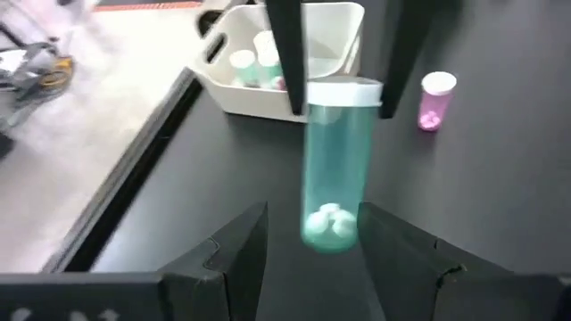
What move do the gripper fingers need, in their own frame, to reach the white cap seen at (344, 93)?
right: 7 millimeters, up: 45 millimeters and back: 5 millimeters

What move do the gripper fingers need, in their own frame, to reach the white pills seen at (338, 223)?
right: 9 millimeters, down: 4 millimeters and back: 1 millimeter

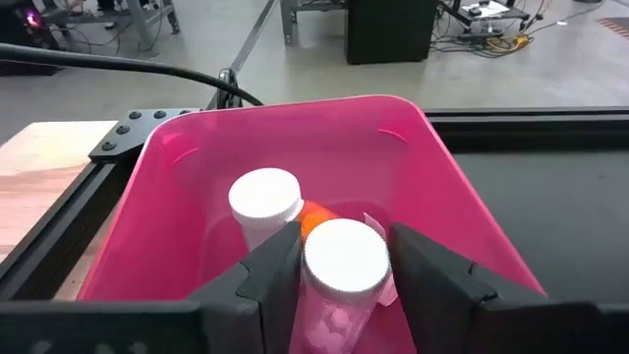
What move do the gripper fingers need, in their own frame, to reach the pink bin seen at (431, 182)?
right: 39 millimeters, up: 7 millimeters and forward: 33 millimeters

